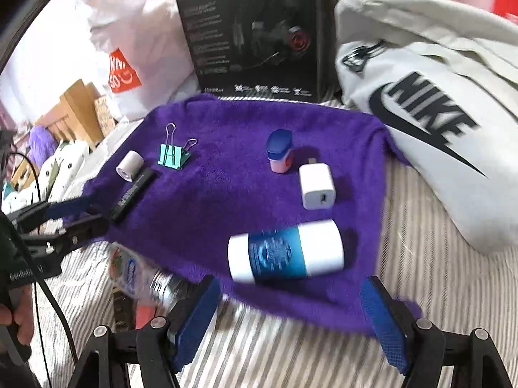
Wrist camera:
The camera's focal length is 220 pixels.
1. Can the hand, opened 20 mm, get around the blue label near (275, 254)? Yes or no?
No
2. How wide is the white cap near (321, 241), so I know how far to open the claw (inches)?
~1 in
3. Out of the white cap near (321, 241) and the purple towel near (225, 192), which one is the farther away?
The purple towel
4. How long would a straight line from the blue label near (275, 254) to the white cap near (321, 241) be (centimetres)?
~3 cm
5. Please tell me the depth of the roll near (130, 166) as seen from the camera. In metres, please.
~0.22 m
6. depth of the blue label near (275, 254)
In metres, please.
~0.14 m
